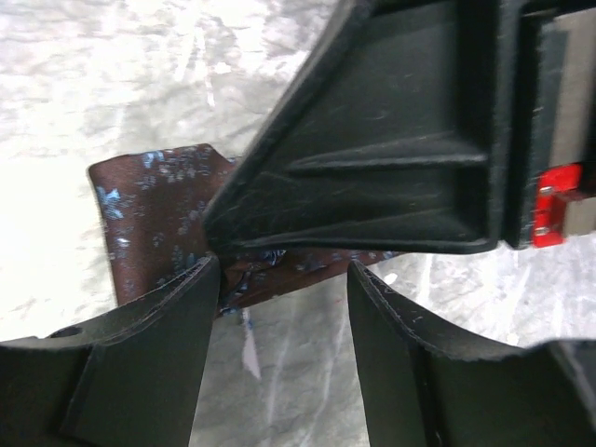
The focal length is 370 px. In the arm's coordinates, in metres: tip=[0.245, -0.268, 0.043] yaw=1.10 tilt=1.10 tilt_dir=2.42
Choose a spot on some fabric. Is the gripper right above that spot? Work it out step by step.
Fabric: at (154, 195)
Going straight down, the gripper lands at: (282, 269)
Offset right in the image: about -0.050 m
Offset up in the image: about 0.026 m
Image right, in the arm's axes = (cos(yaw), sin(yaw)) = (cos(1.10), sin(1.10)) = (0.454, 0.891)
Image up, in the arm's axes = (-sin(yaw), cos(yaw)) = (-0.891, 0.454)
Move = offset right * image right + offset up * image up = -0.050 * (0.454, 0.891) + 0.026 * (-0.891, 0.454) = (-0.046, -0.033) m
Target = tip + move = (0.245, -0.268) + (-0.046, -0.033) = (0.199, -0.301) m
Length of the move = sqrt((-0.046)^2 + (-0.033)^2) = 0.057 m
Lined up (within 0.02 m)? 0.057 >= 0.02, so no
